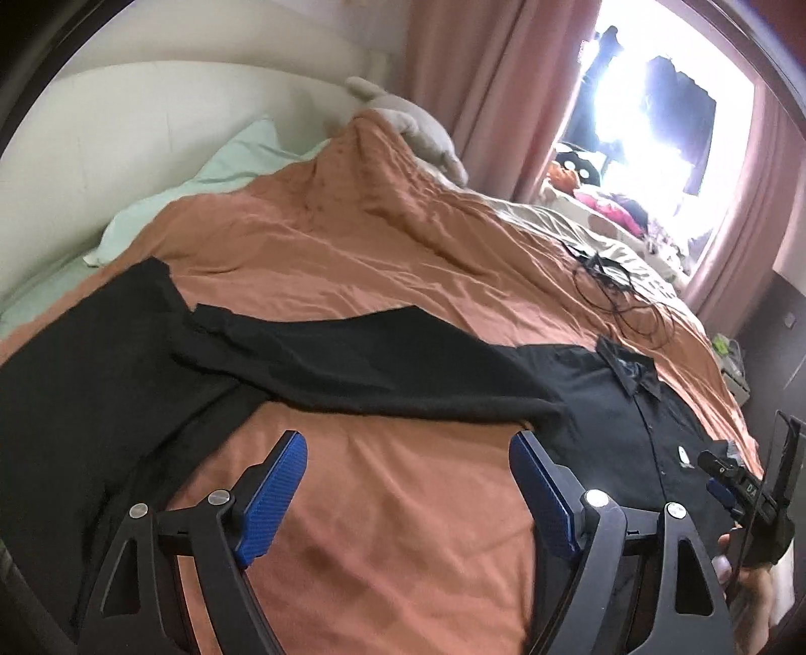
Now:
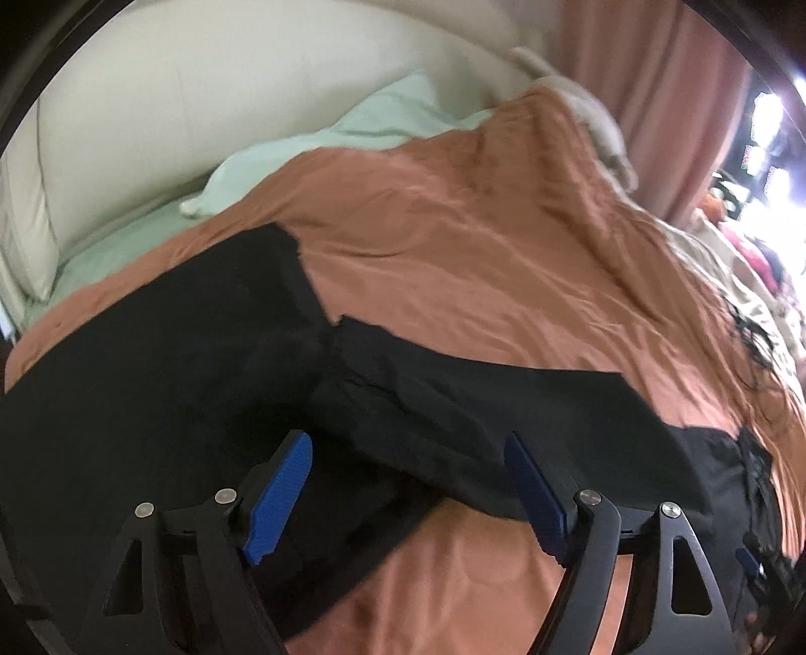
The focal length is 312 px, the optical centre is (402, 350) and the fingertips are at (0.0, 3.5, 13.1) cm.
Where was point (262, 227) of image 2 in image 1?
[144, 261]
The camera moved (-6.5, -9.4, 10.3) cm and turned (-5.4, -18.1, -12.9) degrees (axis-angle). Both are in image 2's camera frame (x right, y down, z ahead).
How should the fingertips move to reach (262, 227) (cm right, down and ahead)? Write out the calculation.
Same point in image 1: (144, 261)
Lens distortion: too large to triangulate
Estimated depth ~ 28.1 cm
Right of the camera ~ -14.5 cm
Down from the camera ~ -12.7 cm
Offset = (right, down, depth) - fingertips = (-14.5, -12.7, 28.1) - (0.0, 3.5, 13.1) = (-14.5, -16.2, 15.0) cm
If I closed now, would that point be between the fingertips? no
